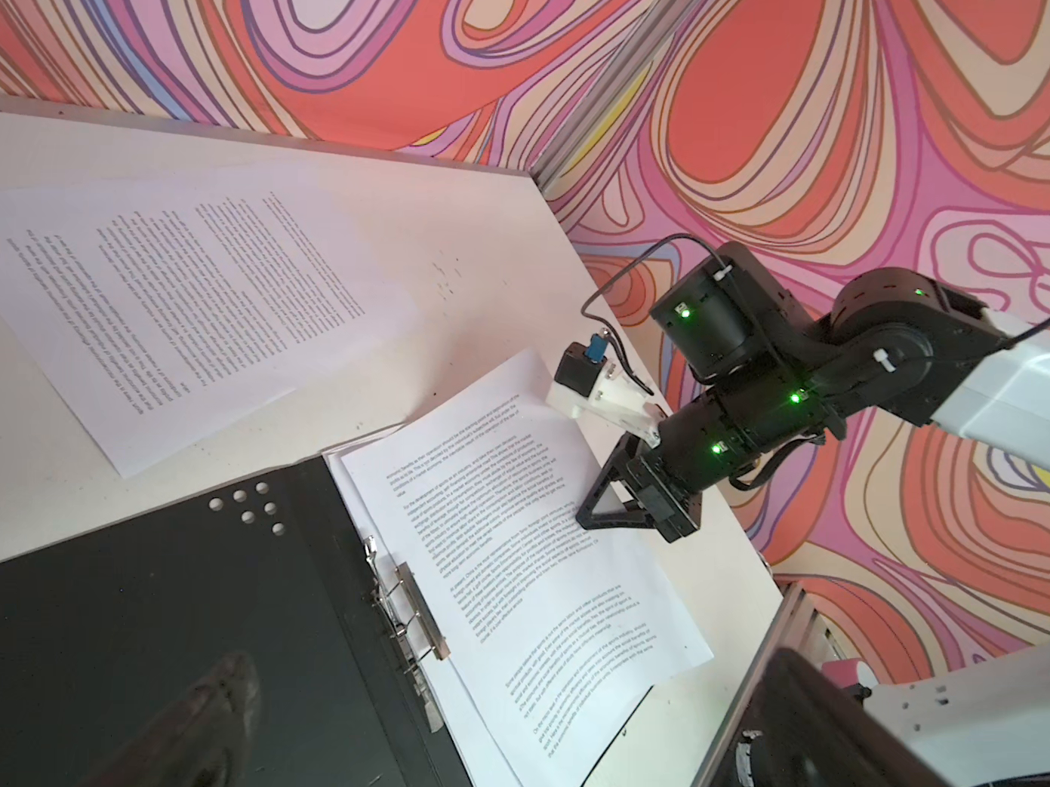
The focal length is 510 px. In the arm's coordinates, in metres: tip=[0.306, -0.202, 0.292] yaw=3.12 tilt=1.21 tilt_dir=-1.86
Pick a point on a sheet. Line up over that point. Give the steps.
Sheet: at (190, 293)
Where the gripper would land: (202, 774)
Gap right in the picture ≈ -0.104 m
Gap up in the picture ≈ 0.290 m
Picture right, in the arm's axes = (cos(yaw), sin(yaw)) = (cos(3.12), sin(3.12)) = (-1.000, 0.022)
Picture up, in the arm's axes = (-sin(yaw), cos(yaw)) = (-0.022, -1.000)
Move = gap right · picture right + gap up · picture up = -0.104 · (-1.000, 0.022) + 0.290 · (-0.022, -1.000) = (0.098, -0.292) m
Goal = tip + move = (0.306, -0.202) + (0.098, -0.292) = (0.404, -0.494) m
Length of the move = √(0.098² + (-0.292)²) = 0.308 m
Lined up to begin with (within 0.02 m)? 0.308 ≥ 0.02, so no
